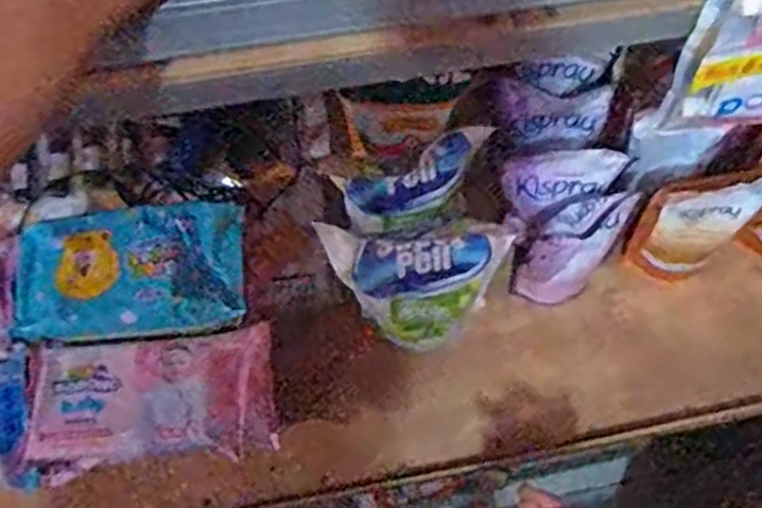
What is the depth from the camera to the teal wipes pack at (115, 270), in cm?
65.9
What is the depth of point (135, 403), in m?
0.634
